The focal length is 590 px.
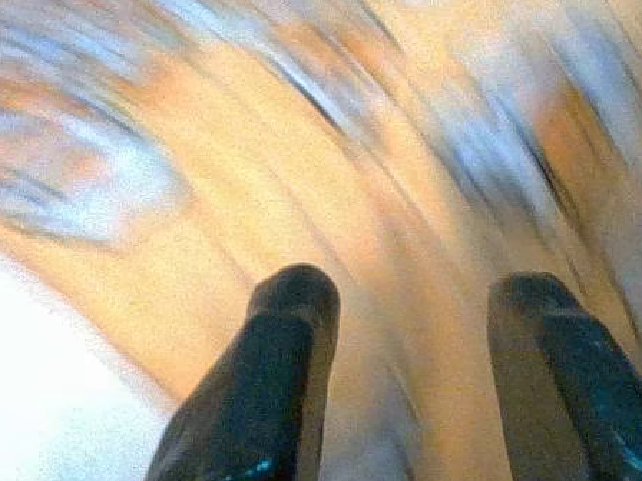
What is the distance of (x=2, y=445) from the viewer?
28.6 cm

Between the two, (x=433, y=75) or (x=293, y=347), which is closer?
(x=293, y=347)

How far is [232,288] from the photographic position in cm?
36.1

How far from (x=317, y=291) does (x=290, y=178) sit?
1.117 ft

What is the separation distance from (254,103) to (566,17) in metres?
0.349

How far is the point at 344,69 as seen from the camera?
0.510m

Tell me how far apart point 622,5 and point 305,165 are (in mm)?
448

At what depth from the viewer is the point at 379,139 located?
445 millimetres

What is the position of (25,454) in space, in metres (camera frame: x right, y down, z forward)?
(-0.138, 0.100, 0.282)

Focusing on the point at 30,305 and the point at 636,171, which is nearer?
the point at 30,305

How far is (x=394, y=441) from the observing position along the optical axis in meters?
0.397

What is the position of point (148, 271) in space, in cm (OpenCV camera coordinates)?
(-10.7, 1.9, 37.3)

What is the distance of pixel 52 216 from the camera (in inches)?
16.86

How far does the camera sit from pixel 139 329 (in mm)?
338

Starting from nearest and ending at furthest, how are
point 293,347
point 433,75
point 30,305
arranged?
1. point 293,347
2. point 30,305
3. point 433,75

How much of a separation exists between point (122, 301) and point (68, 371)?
0.053 metres

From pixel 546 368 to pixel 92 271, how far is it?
35.3cm

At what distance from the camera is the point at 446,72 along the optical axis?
1.670 feet

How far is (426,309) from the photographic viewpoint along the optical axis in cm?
40.2

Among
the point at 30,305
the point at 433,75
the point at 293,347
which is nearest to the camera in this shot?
the point at 293,347

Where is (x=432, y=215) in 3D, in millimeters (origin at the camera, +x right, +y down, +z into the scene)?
(80, -18, 418)

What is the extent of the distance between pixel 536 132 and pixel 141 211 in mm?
332
